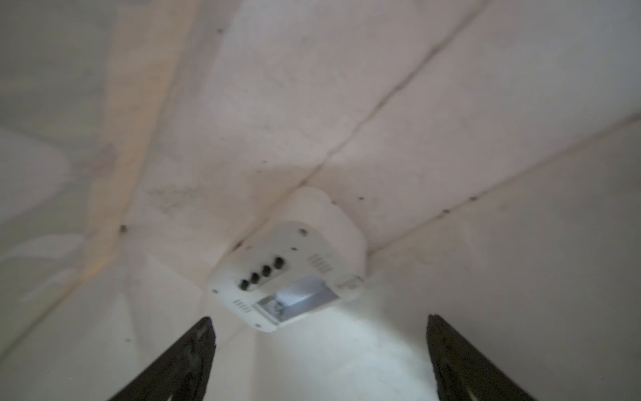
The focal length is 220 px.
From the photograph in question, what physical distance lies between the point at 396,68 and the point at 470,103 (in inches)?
1.28

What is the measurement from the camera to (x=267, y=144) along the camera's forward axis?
0.115m

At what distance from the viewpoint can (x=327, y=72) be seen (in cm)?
9.3

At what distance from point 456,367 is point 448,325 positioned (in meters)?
0.013

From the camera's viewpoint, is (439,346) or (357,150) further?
(357,150)

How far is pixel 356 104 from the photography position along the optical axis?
98 millimetres

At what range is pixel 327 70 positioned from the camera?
92mm

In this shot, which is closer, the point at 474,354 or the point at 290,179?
the point at 474,354

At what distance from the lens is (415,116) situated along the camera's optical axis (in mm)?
96

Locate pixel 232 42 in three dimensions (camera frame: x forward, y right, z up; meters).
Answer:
(0.092, -0.035, 0.061)

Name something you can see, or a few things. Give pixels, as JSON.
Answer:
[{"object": "alarm clock", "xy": [291, 274]}]

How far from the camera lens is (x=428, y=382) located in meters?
0.109

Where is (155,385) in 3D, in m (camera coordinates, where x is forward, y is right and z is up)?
(0.063, -0.046, -0.048)

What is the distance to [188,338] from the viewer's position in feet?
0.261

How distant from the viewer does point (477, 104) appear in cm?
8.9

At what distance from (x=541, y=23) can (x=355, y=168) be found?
79 mm

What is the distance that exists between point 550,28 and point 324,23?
7.5cm

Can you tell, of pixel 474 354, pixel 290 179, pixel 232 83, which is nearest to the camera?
pixel 474 354
